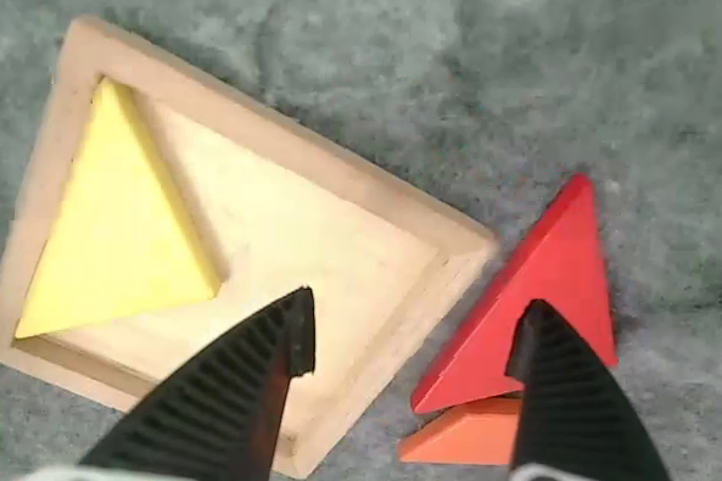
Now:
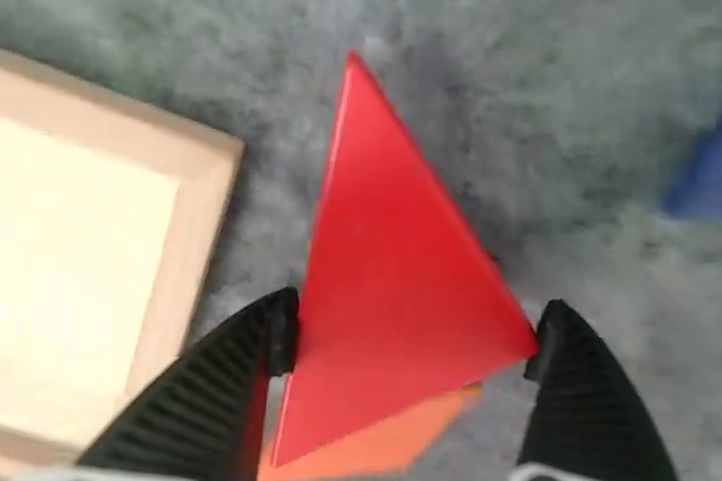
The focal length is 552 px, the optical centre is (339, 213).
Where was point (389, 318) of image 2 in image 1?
hidden
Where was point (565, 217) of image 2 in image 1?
[688, 300]
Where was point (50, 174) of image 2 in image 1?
[337, 231]
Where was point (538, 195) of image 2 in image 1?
[674, 283]
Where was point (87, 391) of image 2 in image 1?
[299, 383]
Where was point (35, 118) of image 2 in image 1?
[362, 201]
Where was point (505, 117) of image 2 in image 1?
[668, 232]
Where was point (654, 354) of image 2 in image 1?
[718, 396]
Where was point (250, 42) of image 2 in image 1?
[512, 164]
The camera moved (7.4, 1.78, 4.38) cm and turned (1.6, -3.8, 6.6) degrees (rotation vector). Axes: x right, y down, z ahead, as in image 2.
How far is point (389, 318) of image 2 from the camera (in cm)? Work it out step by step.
Match in image 1: hidden, so can't triangulate
Depth ~ 10.8 cm
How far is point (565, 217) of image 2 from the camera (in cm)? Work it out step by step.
Match in image 1: (688, 300)
Lens distortion: small
With the camera's turn undone = (688, 300) rotated by (-1.6, 3.8, -6.6) degrees = (752, 275)
Disparity in x = 752 - 565 = 187 px
Pixels from centre = 752 - 339 = 413 px
Depth = (focal length * move right - pixels from centre * move ahead) / disparity = (552 * 7.4 - 413 * 4.38) / 187 = (4084.8 - 1808.94) / 187 = 2275.86 / 187 = 12.2 cm
